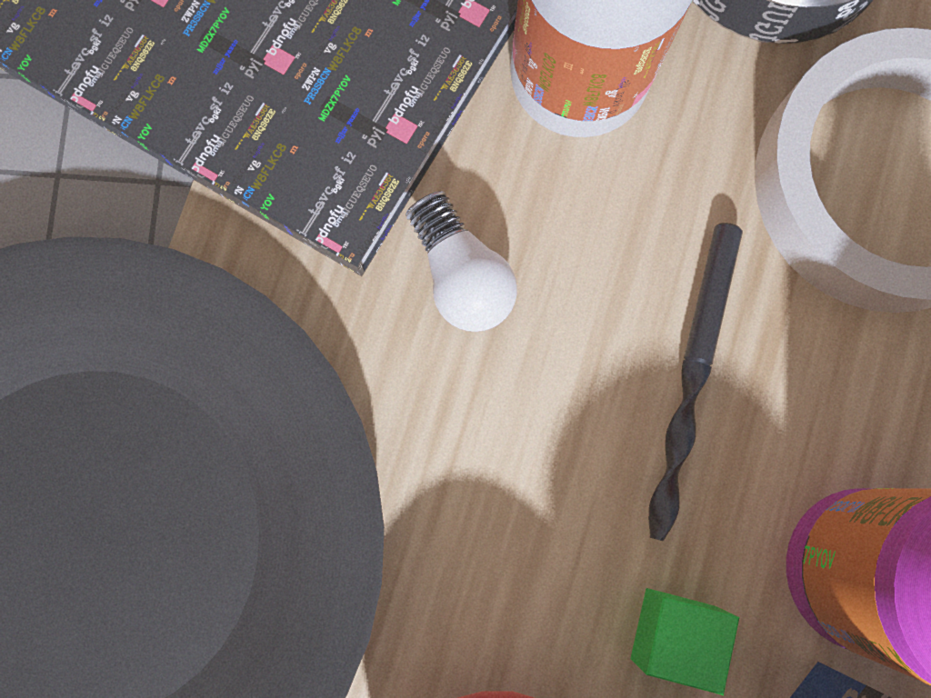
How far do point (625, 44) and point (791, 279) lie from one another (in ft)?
0.38

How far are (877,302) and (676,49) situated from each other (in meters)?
0.12

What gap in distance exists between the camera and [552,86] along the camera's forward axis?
12.01 inches

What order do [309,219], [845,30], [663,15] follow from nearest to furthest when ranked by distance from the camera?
[663,15] < [309,219] < [845,30]

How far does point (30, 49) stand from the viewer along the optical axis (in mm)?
325

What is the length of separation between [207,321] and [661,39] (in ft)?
0.58

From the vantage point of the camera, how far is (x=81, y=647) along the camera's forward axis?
1.002 ft

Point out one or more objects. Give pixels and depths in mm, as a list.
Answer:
- bulb (462, 267): 302 mm

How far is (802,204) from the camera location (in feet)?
1.02

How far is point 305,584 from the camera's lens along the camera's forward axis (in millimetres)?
302

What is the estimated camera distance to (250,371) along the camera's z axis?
311mm

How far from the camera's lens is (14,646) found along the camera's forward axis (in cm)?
30.5

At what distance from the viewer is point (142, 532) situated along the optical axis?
31.1 cm

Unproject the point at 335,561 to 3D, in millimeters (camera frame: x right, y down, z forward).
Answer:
(-43, 71, 299)

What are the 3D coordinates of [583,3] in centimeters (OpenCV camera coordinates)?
(3.3, -9.8, 25.4)

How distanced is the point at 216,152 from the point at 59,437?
0.377 feet

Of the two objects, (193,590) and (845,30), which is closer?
(193,590)

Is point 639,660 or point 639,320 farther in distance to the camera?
point 639,320
